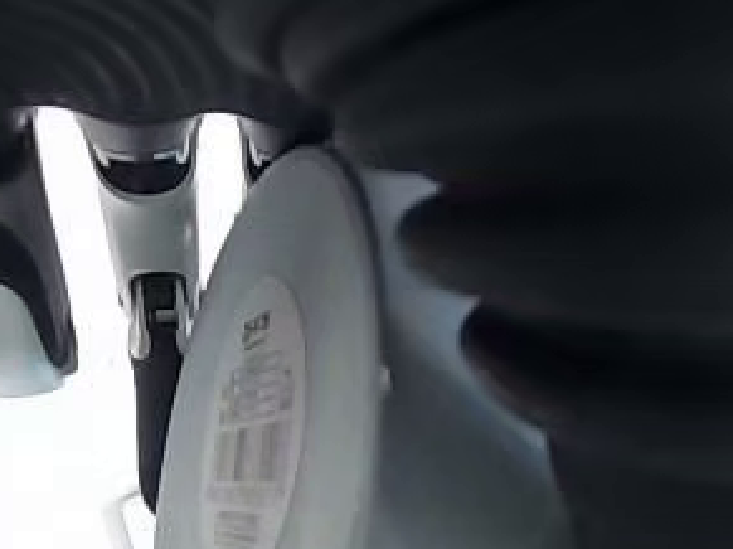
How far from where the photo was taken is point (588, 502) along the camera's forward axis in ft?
0.216

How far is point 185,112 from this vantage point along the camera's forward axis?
9.7 cm

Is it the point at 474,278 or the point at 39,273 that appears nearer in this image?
the point at 474,278

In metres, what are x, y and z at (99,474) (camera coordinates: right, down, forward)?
(-0.277, 0.205, 0.752)

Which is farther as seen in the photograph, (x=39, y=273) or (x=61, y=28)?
(x=39, y=273)

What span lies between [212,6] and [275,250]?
3.6cm

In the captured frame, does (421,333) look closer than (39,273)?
Yes

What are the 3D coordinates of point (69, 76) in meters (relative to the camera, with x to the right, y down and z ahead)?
(-0.033, -0.021, 0.086)

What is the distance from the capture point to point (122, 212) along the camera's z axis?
0.511ft

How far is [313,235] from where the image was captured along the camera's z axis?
8.9 centimetres

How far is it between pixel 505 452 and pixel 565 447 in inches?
0.41

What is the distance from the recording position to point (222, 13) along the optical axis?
2.70 inches

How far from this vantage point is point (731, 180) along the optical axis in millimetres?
50

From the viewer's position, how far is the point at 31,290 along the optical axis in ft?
0.411

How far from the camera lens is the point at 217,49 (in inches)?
3.09

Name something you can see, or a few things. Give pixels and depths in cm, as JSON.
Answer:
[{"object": "white sticker", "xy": [250, 431], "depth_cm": 9.7}]

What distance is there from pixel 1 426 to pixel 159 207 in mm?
618

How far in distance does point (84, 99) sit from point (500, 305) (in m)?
0.057
